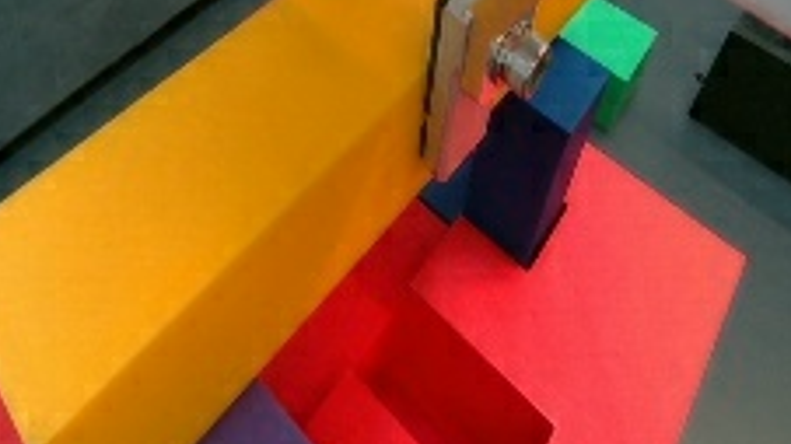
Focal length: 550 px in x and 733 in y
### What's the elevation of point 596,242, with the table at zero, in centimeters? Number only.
5.5

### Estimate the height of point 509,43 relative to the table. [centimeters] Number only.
16.2

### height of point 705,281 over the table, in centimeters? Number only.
5.4

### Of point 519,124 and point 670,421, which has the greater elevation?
point 519,124

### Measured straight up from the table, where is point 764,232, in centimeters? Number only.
0.0

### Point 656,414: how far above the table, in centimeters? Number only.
5.4

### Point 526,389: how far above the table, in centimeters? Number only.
5.4

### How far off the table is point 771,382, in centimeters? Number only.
0.0

